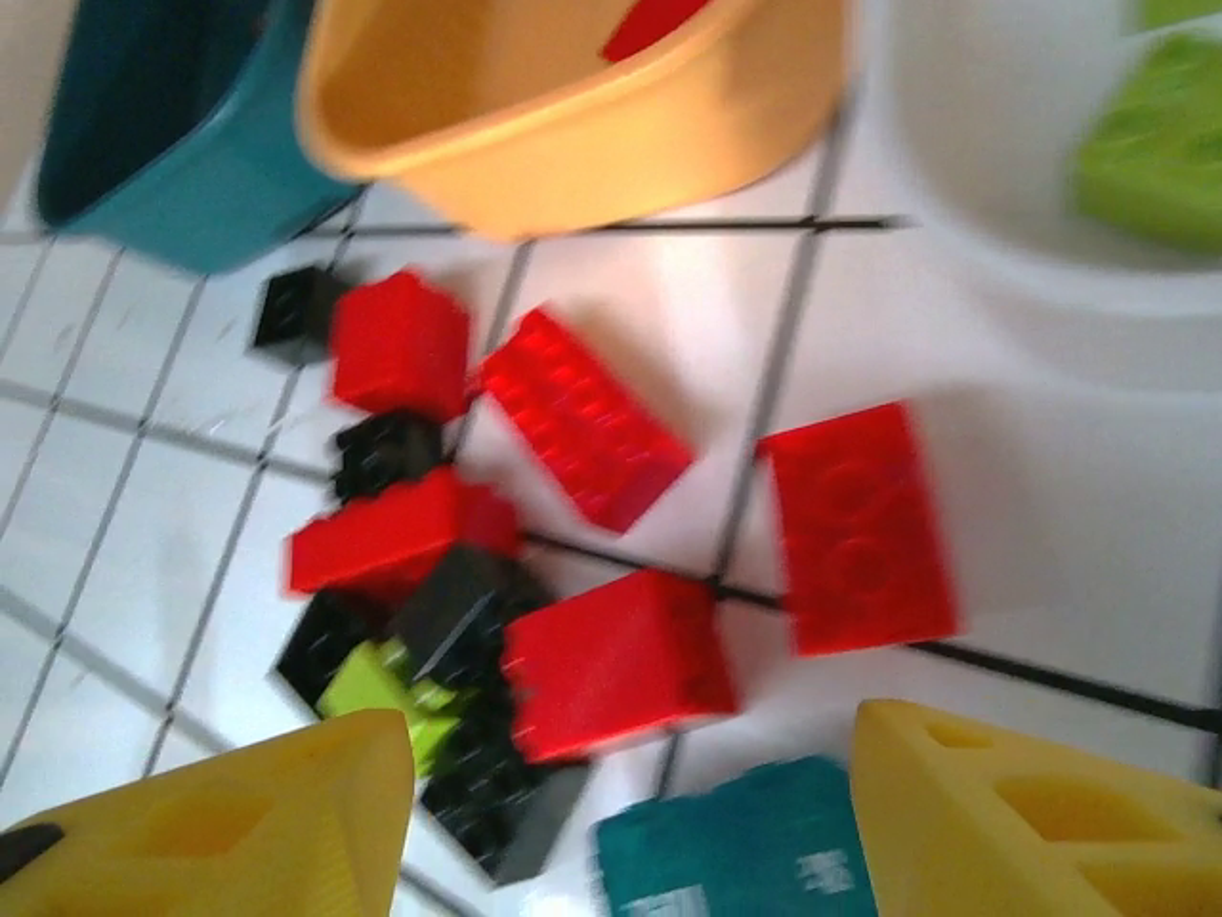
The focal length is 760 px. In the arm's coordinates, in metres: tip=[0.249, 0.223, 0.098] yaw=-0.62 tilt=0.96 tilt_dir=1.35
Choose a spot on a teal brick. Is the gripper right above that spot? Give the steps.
Teal brick: pixel (736, 849)
Spot straight below the gripper: (793, 753)
Offset right in the picture ≈ -0.014 m
Offset up in the picture ≈ -0.017 m
Picture right, in the arm's axes = (cos(yaw), sin(yaw)) = (cos(-0.62), sin(-0.62)) = (0.814, -0.581)
Picture up, in the arm's axes = (-sin(yaw), cos(yaw)) = (0.581, 0.814)
Move = offset right · picture right + offset up · picture up = -0.014 · (0.814, -0.581) + (-0.017) · (0.581, 0.814) = (-0.021, -0.006) m
Target = tip + move = (0.249, 0.223) + (-0.021, -0.006) = (0.228, 0.217) m
Distance to move = √((-0.021)² + (-0.006)²) = 0.022 m
Lined up (within 0.02 m)? 0.022 ≥ 0.02, so no
